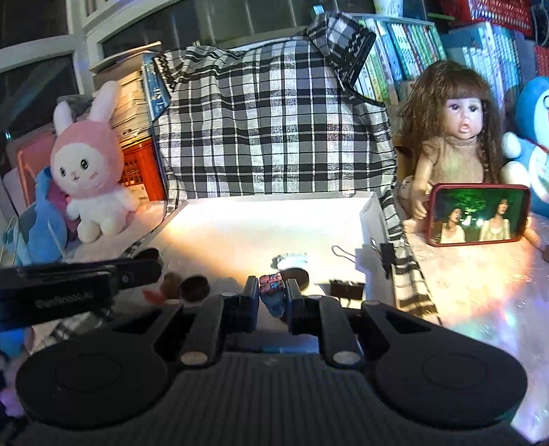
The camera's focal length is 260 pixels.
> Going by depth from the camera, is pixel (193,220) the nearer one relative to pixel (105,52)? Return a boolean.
True
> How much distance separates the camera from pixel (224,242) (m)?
0.348 m.
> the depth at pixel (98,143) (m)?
0.363 m.
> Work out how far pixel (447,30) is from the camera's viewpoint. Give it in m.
0.348 m.
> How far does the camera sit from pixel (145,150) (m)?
0.467 m.
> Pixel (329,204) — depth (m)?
0.362 m.
